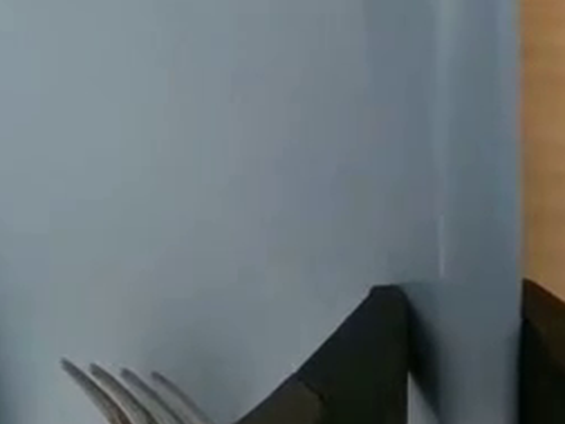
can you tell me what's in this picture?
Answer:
it's a close-up of a smooth pale grey surface with a raised edge, with fork tines at the bottom left, dark gripper parts at the bottom and a strip of wood-coloured surface on the right.
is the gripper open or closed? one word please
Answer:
open
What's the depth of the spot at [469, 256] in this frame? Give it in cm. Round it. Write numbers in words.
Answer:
nine centimetres
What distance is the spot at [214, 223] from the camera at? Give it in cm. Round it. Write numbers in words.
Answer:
twelve centimetres
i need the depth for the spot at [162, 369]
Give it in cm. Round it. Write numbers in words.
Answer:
thirteen centimetres
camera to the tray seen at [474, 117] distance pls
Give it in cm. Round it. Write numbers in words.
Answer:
nine centimetres
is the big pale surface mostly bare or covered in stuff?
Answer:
it's mostly bare.
